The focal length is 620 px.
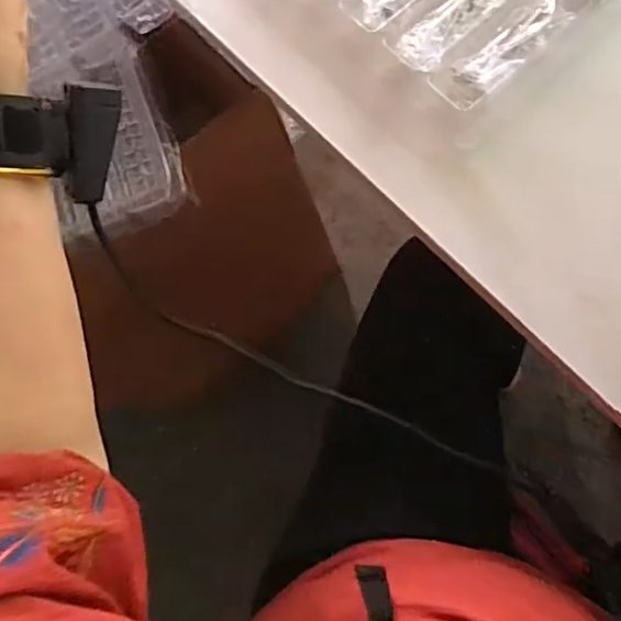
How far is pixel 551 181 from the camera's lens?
1.539ft

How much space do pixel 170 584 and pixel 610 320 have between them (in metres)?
0.442

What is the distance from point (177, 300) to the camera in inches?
28.86

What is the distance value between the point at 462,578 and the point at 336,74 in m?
0.415

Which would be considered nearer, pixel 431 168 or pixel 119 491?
pixel 119 491

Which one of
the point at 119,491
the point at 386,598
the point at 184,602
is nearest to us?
the point at 119,491

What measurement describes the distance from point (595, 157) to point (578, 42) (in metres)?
0.109

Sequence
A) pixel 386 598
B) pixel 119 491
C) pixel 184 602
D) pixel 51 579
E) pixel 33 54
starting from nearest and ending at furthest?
pixel 51 579 → pixel 119 491 → pixel 386 598 → pixel 33 54 → pixel 184 602

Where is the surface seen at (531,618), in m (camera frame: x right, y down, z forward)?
(0.158, 0.215, 0.453)

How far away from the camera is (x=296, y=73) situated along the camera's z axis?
1.667 ft

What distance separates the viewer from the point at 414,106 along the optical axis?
48.5 centimetres

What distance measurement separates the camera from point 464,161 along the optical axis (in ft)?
1.542

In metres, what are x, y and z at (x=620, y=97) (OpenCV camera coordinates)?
(0.260, -0.178, 0.473)

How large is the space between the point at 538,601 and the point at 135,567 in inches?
11.80

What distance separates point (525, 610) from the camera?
1.505 feet

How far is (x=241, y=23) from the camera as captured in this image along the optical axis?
52.9 centimetres

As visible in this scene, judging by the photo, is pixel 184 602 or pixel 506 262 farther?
pixel 184 602

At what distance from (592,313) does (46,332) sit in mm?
363

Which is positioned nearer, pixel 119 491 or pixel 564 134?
pixel 119 491

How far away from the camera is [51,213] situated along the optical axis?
0.368m

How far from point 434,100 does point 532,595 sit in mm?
388

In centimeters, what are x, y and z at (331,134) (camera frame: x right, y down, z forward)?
(1.8, -14.5, 49.4)

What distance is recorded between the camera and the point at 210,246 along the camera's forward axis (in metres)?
0.745
